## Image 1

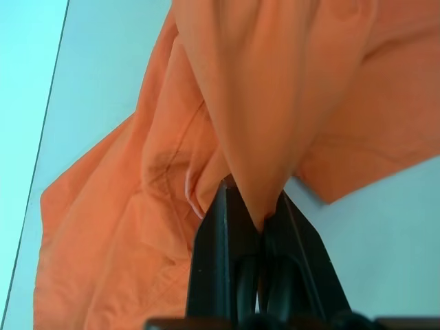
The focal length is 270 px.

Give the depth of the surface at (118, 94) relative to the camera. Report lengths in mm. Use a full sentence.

Relative to the camera, the surface at (118, 94) sits at a depth of 244 millimeters.

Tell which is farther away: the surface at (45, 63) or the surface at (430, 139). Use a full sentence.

Between the surface at (45, 63) and the surface at (430, 139), the greater distance from the camera belongs to the surface at (45, 63).

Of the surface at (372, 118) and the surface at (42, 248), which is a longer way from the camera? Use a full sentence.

Of the two, the surface at (372, 118) and the surface at (42, 248), the farther is the surface at (42, 248).

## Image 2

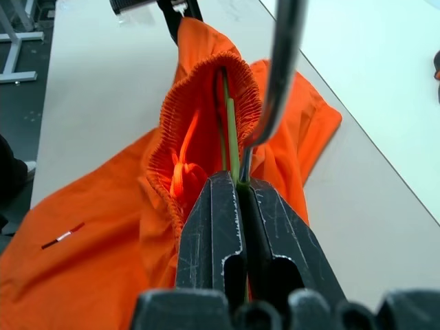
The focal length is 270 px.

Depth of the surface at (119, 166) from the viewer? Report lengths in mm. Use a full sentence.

The camera is separated from the surface at (119, 166) by 276 millimeters.

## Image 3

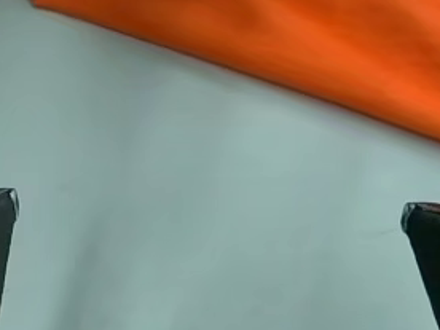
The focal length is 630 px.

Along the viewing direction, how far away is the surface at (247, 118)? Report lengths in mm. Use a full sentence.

The surface at (247, 118) has a depth from the camera of 205 millimeters.

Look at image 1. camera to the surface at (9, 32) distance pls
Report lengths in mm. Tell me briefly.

The surface at (9, 32) sits 312 millimeters from the camera.

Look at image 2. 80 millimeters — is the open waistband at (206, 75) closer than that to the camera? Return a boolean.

False

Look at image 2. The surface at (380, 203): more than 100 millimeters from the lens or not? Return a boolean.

True

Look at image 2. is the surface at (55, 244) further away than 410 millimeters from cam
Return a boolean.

False

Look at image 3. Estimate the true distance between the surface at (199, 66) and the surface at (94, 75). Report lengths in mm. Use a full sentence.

In the real scene, the surface at (199, 66) and the surface at (94, 75) are separated by 34 millimeters, point to point.

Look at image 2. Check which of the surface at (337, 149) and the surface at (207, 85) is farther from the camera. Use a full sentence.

Between the surface at (207, 85) and the surface at (337, 149), the one that lies farther from the camera is the surface at (337, 149).

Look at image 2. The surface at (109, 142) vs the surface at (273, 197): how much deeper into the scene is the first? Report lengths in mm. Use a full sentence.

The depth of the surface at (109, 142) exceeds that of the surface at (273, 197) by 235 millimeters.

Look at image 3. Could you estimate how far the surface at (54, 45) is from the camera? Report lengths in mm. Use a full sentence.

By my estimate, the surface at (54, 45) is 200 millimeters from the camera.

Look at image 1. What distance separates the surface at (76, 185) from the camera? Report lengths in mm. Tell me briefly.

The depth of the surface at (76, 185) is 220 millimeters.

